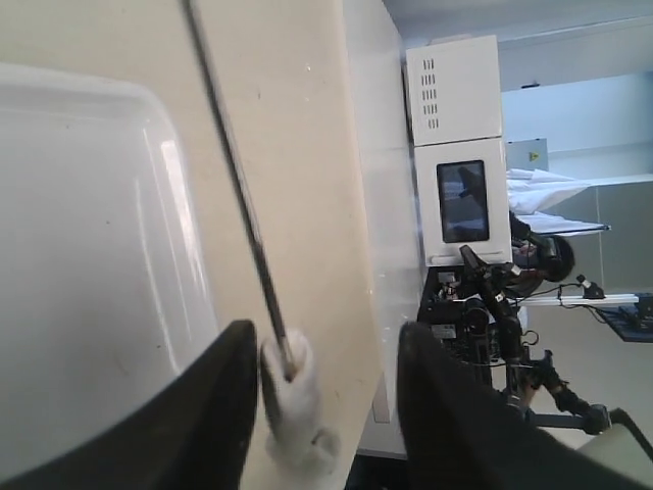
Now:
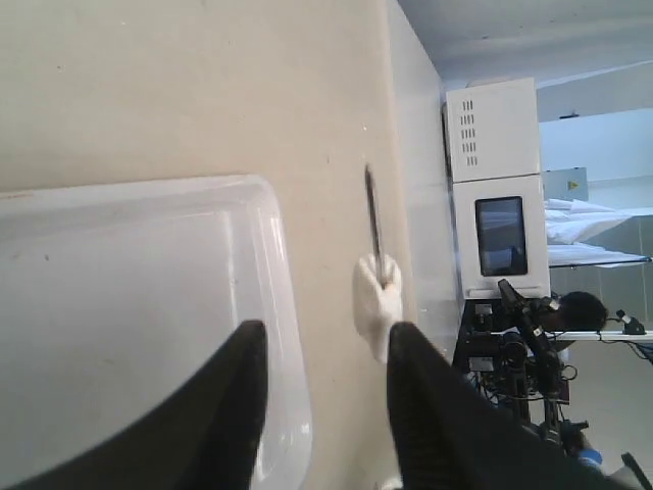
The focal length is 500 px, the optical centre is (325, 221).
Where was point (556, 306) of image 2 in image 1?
[518, 271]
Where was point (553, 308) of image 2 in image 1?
[515, 273]
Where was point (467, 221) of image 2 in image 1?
[429, 185]
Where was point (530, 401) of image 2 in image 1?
[492, 367]
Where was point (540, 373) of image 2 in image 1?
[502, 339]
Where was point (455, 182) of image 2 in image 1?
[416, 146]
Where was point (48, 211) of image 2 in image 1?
out of view
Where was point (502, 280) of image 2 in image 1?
[464, 246]
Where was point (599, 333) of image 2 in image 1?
[560, 298]
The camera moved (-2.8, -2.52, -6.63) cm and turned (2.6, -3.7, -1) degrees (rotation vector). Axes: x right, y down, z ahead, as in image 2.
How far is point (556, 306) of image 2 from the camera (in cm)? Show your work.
Match in image 1: (518, 271)
Lens distortion: small
Corrected for the turn = (518, 271) rotated by (-2.6, 3.7, 1) degrees = (556, 300)
Parallax in y = 300 − 306 = -6 px, too small to triangulate
Depth ≈ 133.1 cm
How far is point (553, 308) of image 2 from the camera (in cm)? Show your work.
Match in image 1: (515, 273)
Lens distortion: small
Corrected for the turn = (515, 273) rotated by (-2.6, 3.7, 1) degrees = (553, 302)
Parallax in y = 302 − 308 = -6 px, too small to triangulate
Depth ≈ 132.8 cm
